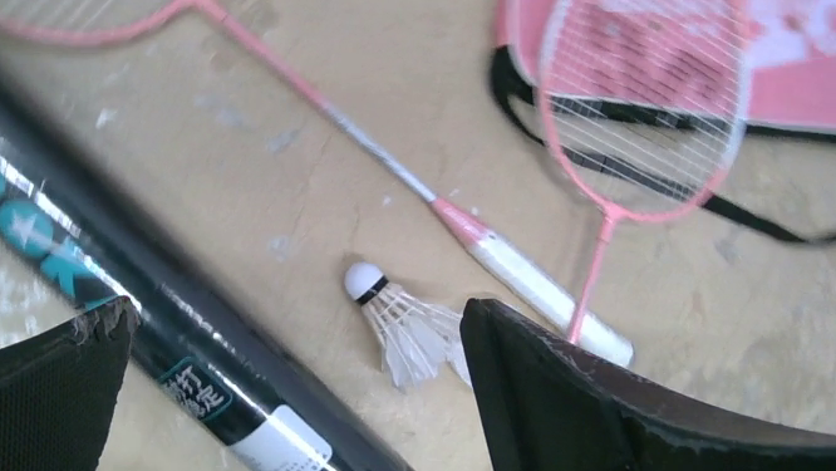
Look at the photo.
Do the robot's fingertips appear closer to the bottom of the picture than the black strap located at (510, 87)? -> yes
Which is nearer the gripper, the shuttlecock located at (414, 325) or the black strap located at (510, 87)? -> shuttlecock
